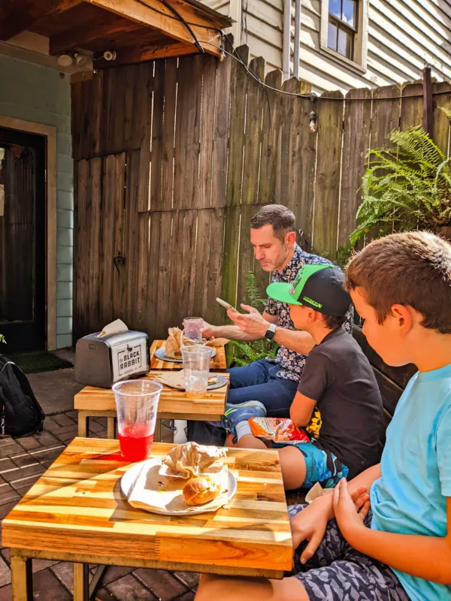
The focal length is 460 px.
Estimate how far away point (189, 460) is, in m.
1.293
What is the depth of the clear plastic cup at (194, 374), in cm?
196.3
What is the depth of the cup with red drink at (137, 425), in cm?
138.6
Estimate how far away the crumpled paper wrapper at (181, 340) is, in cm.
266.8
